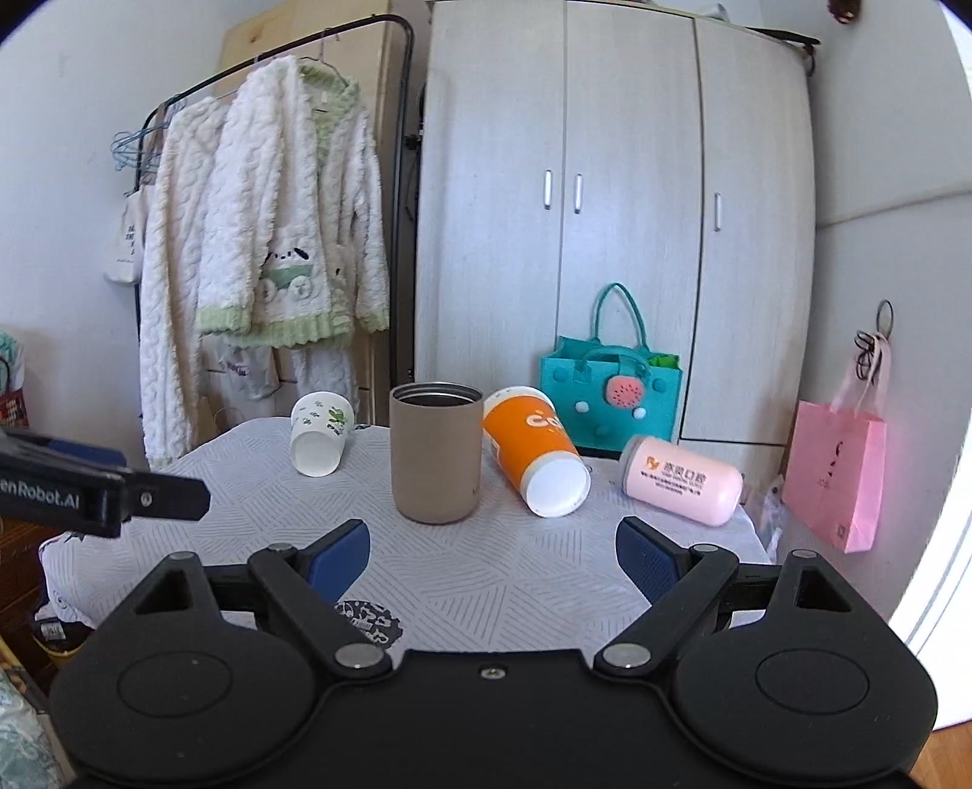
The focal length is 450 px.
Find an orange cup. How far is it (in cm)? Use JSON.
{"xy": [535, 453], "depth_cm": 37.3}
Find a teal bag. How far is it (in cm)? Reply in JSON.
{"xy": [611, 389], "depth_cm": 86.9}
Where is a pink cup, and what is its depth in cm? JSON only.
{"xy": [684, 480], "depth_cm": 36.1}
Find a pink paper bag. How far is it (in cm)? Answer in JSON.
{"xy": [836, 474], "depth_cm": 70.9}
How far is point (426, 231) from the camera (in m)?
1.015
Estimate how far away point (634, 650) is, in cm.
5.5
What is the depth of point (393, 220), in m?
1.093
